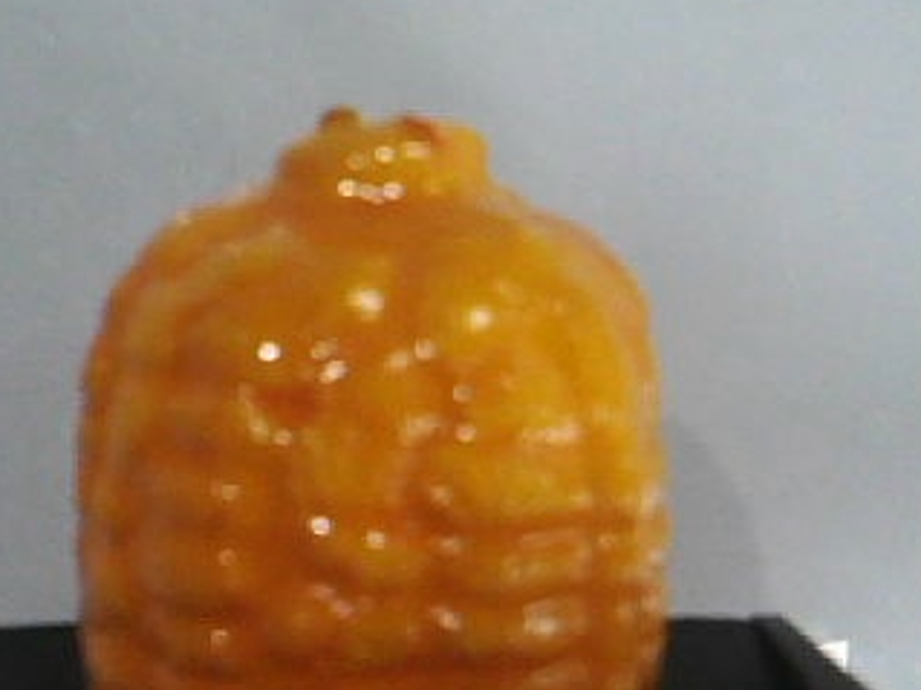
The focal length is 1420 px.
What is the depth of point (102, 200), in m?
0.152
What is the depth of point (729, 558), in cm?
15.4
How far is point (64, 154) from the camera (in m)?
0.152
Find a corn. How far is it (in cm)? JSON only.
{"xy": [376, 518], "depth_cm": 8.4}
